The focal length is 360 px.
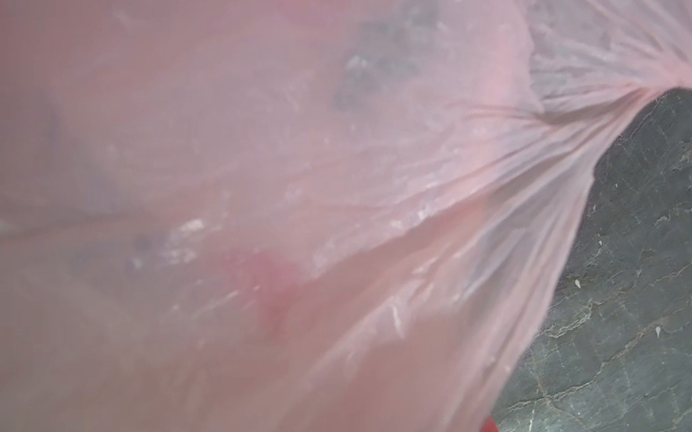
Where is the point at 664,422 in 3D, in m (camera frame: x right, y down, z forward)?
(0.242, 0.147, 0.236)

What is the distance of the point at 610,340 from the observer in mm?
234

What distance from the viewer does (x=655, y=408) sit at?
0.23 m

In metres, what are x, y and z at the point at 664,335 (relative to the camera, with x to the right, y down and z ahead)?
(0.242, 0.084, 0.239)

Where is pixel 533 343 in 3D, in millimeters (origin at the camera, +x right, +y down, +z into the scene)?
(128, 81, 226)

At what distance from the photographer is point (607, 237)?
237 millimetres

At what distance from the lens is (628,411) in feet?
0.76

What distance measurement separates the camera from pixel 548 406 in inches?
8.93

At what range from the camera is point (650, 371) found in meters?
0.24

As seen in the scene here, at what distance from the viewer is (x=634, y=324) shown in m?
0.24

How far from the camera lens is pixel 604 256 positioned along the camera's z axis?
0.775 ft

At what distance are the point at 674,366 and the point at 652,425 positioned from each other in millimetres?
45

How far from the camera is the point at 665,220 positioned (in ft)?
0.80
